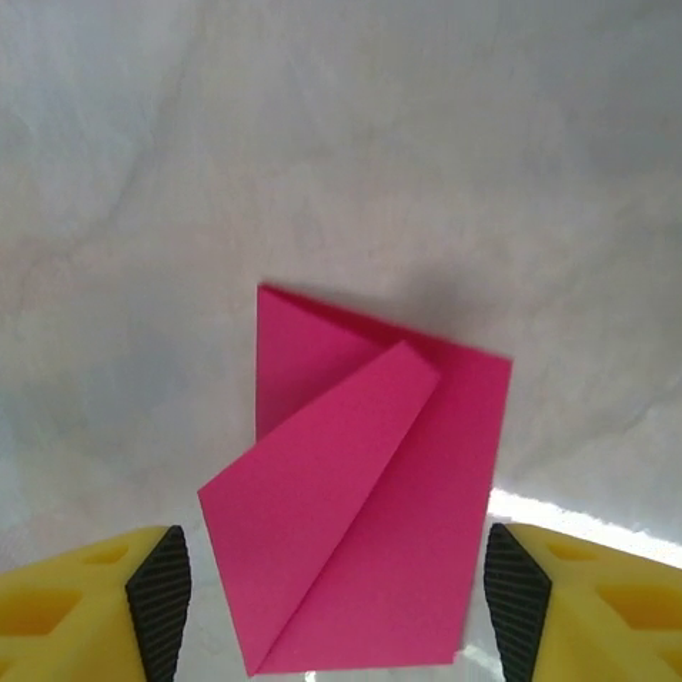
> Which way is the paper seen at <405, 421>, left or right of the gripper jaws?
For the paper seen at <405, 421>, it's right.
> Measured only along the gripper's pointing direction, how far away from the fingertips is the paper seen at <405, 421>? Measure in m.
0.059 m along the approach axis.
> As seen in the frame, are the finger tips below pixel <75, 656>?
No.
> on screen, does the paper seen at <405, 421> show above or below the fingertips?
The paper seen at <405, 421> appears above the fingertips in the photo.
